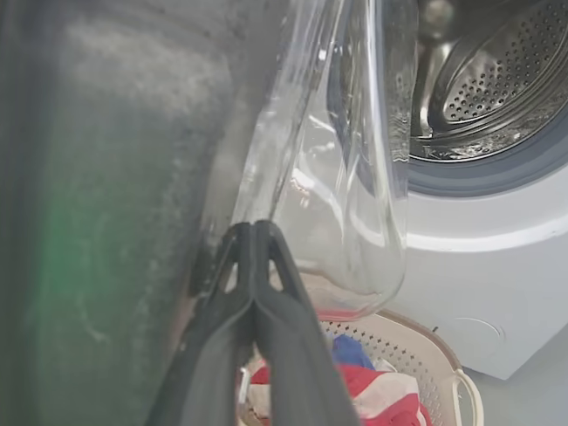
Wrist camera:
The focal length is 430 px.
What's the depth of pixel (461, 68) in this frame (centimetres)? 51.9 centimetres.
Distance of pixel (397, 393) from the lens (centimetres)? 53.4 centimetres.
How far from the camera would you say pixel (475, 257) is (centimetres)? 61.4 centimetres.
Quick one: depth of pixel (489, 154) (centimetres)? 57.1 centimetres.
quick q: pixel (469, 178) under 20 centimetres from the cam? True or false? False.
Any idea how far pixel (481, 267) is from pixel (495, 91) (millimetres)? 249 millimetres.
